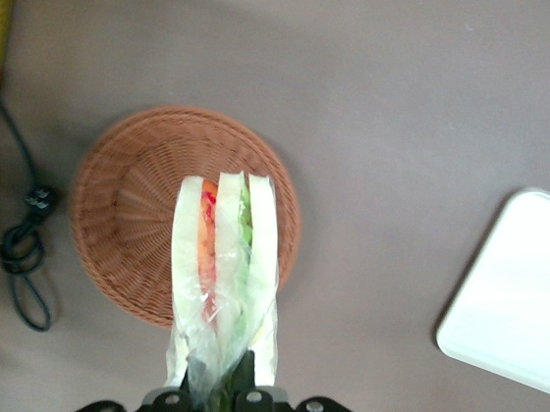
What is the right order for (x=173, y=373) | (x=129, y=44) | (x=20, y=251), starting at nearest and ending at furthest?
(x=173, y=373), (x=129, y=44), (x=20, y=251)

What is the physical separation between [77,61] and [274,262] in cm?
47.3

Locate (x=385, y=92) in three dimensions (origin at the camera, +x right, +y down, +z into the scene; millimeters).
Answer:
(142, -145, 494)

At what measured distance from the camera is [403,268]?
539 millimetres

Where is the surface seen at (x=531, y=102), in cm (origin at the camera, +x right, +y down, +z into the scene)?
(32.9, -13.3, 49.1)

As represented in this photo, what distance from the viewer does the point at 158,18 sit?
0.485m

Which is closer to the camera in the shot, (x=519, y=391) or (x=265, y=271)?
(x=265, y=271)

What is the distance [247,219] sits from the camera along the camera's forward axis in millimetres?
172

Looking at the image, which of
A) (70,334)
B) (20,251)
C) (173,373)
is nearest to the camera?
(173,373)

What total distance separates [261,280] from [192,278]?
0.091 feet

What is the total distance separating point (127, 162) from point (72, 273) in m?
0.196

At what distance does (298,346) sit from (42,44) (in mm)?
542

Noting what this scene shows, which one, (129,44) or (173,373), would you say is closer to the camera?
(173,373)

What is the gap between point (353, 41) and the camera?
0.484 m

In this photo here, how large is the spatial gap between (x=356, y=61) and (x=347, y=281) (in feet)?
0.975

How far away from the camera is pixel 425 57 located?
485mm

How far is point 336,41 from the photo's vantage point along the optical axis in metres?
0.484

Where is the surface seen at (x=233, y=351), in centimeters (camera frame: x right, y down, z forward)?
(-1.5, 5.4, 13.9)

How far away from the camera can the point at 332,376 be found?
0.577 metres

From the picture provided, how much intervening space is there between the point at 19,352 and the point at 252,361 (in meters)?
0.622

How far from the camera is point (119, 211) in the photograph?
52.3 cm

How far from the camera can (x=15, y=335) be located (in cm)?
58.1
